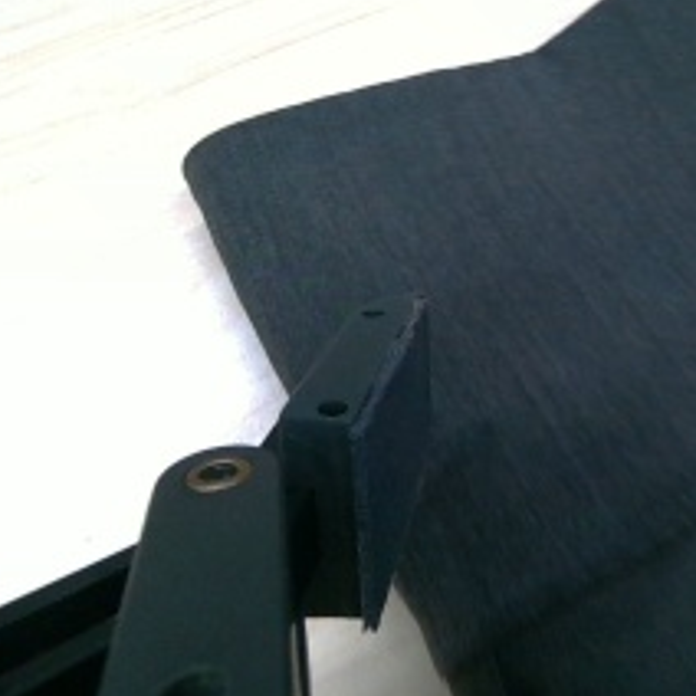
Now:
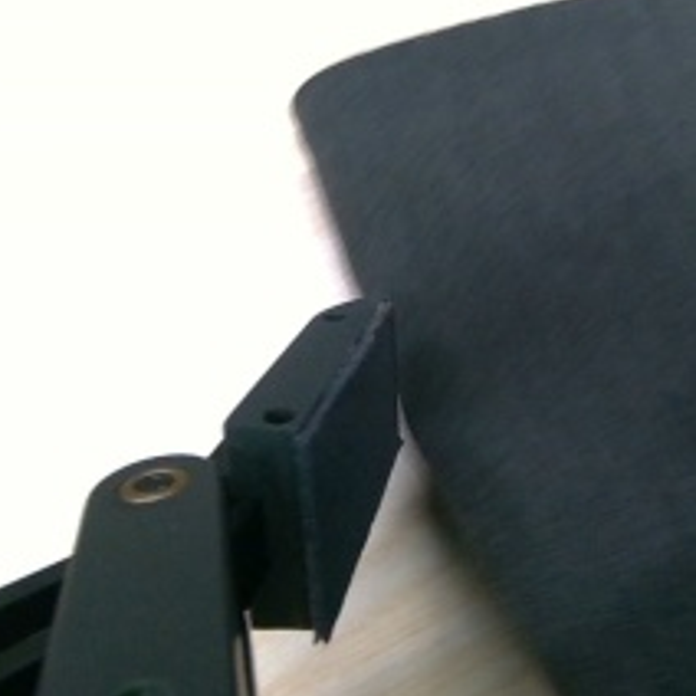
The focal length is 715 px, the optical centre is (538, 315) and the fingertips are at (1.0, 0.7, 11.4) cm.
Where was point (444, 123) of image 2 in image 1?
[308, 170]
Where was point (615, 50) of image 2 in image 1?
[447, 115]
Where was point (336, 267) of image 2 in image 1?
[226, 310]
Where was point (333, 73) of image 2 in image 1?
[215, 138]
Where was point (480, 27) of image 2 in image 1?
[335, 101]
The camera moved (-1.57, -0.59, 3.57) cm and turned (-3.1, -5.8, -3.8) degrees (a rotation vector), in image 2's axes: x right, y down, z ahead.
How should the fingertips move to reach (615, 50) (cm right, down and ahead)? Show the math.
Match in image 1: (447, 115)
Lens distortion: small
With the camera's turn undone = (447, 115) rotated by (3.1, 5.8, 3.8) degrees = (534, 71)
Parallax in x = 534 - 615 = -81 px
Pixels from centre = 534 - 538 = -4 px
Depth = (focal length * move right - pixels from centre * move ahead) / parallax = (715 * (-1.57) - (-4) * 3.57) / (-81) = (-1122.55 - (-14.28)) / (-81) = -1108.27 / (-81) = 13.7 cm
Right of the camera = (x - centre x) * depth / focal length = (615 - 538) * 13.7 / 715 = 1.5 cm
Down from the camera = (y - centre y) * depth / focal length = (50 - 315) * 13.7 / 715 = -5.1 cm
From the fingertips = (right, down, depth) - fingertips = (1.5, -5.1, 13.7) - (1.0, 0.7, 11.4) = (0.5, -5.8, 2.3) cm
Would the fingertips close on that exact spot? no
